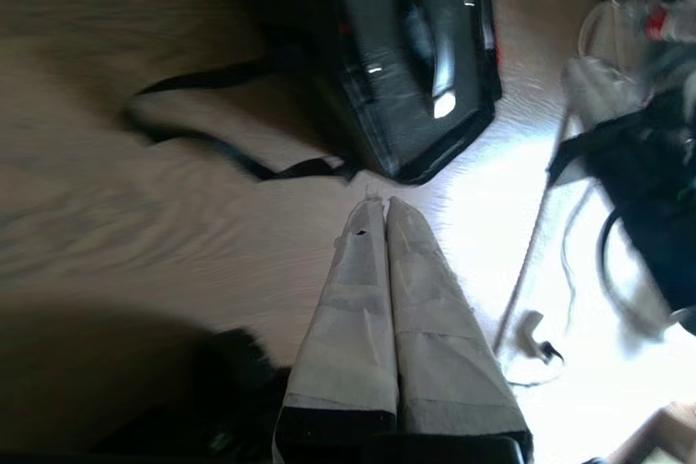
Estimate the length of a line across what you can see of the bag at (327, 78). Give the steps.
Actual size ≈ 40.6 cm
Endpoints: (168, 78), (499, 78)
Size in the image = 499 - 168 = 331 px
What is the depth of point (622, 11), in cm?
98.0
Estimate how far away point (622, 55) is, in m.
1.04
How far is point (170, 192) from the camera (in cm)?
54.6
